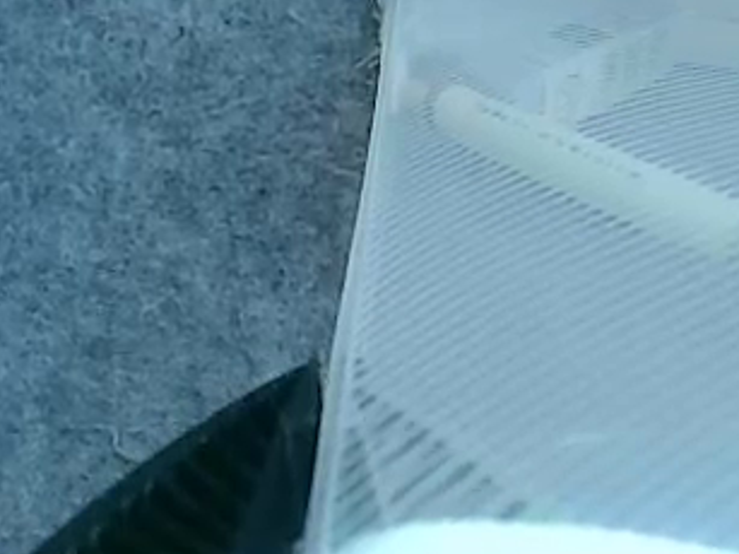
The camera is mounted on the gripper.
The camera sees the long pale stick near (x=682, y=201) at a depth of 240 mm.
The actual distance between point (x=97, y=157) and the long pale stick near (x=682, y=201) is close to 139 mm.
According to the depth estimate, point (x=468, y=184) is 237 mm from the camera.
